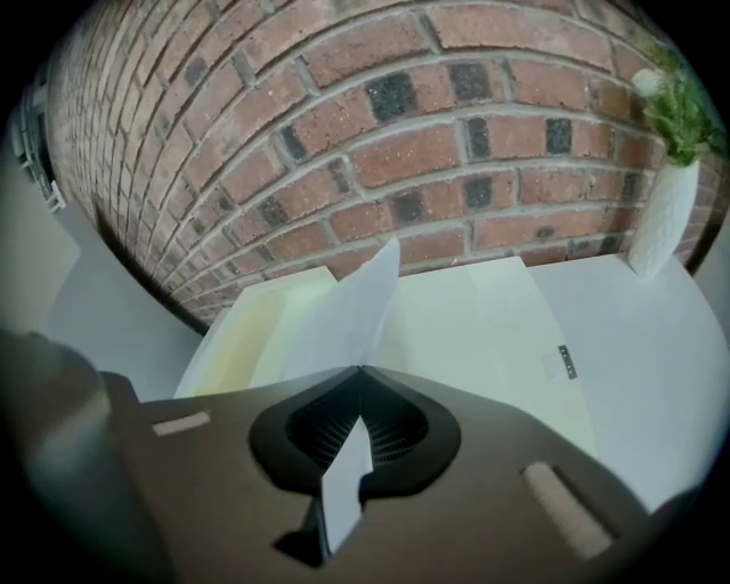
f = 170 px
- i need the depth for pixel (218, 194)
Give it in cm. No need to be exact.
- It's roughly 20 cm from the lens.
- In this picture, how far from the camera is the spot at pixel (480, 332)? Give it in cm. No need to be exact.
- I'd say 17 cm.
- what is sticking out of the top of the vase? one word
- Greenery
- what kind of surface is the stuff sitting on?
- It's sitting on a smooth white tabletop.
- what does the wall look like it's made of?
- It looks like it's made of reddish brick with grey mortar.
